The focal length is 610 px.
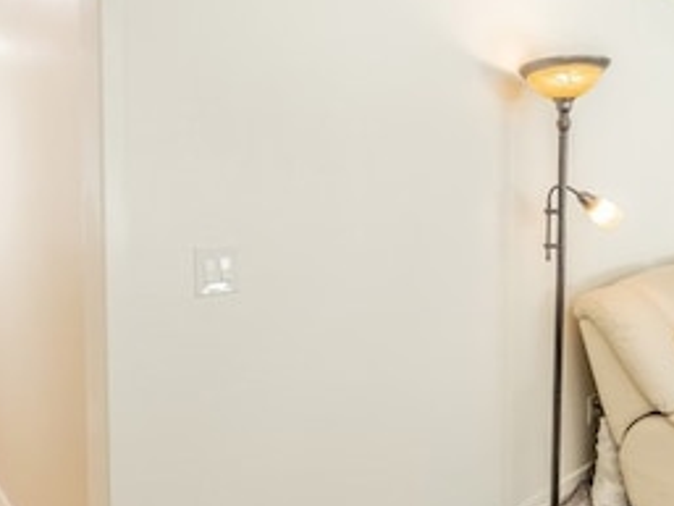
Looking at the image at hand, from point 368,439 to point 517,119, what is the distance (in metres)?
1.29

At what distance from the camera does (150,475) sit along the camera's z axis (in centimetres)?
145

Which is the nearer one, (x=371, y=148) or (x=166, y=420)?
(x=166, y=420)

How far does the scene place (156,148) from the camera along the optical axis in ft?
4.51

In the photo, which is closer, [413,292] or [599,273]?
[413,292]

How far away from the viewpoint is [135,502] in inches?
56.3

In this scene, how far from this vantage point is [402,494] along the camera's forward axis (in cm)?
201

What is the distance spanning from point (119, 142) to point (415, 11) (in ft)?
3.53

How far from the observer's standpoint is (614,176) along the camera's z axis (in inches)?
112

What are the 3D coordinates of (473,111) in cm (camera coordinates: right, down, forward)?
(48, -51, 211)

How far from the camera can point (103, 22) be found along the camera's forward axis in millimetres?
1275

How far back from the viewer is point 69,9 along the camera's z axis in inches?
66.1

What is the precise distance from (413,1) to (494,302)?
1.11 meters

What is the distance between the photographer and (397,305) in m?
1.93

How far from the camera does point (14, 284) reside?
2353 millimetres

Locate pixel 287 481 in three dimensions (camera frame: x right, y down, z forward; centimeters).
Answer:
(-14, 60, 171)

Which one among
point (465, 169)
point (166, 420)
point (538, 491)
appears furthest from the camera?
point (538, 491)

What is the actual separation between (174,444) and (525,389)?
1.49 m

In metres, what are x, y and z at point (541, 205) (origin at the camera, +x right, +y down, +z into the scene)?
(0.82, -0.21, 2.46)

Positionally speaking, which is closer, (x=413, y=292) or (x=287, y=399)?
(x=287, y=399)

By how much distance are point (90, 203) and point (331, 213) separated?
26.0 inches

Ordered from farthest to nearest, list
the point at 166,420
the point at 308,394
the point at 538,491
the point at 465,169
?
the point at 538,491 → the point at 465,169 → the point at 308,394 → the point at 166,420

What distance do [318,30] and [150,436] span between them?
1.13 metres
